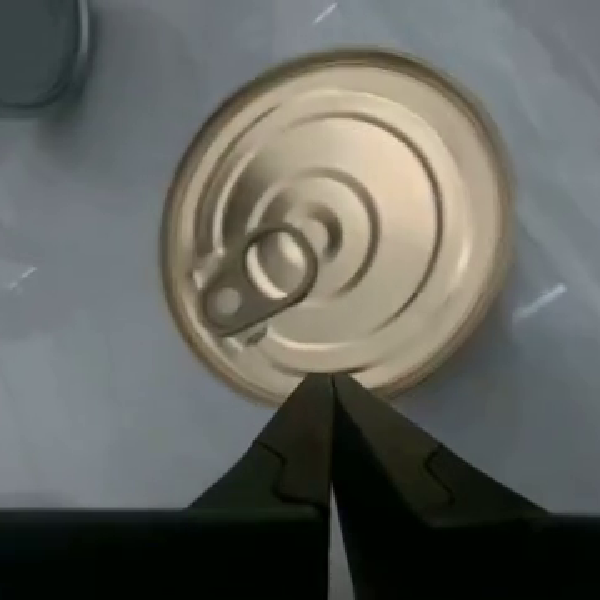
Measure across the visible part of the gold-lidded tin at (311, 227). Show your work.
True size ≈ 8.3 cm
Endpoints: (160, 240), (509, 211)
Size in the image = √((509 - 160)² + (240 - 211)²) = 350 px
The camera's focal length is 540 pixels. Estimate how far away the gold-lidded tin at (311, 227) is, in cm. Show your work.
Depth = focal length × true size / size in the image = 540 × 8.3 / 350 = 12.8 cm
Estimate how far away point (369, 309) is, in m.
0.120
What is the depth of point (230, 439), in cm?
17.7
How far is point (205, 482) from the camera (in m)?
0.178
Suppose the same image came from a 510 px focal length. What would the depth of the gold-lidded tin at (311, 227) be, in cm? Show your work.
Depth = focal length × true size / size in the image = 510 × 8.3 / 350 = 12.1 cm
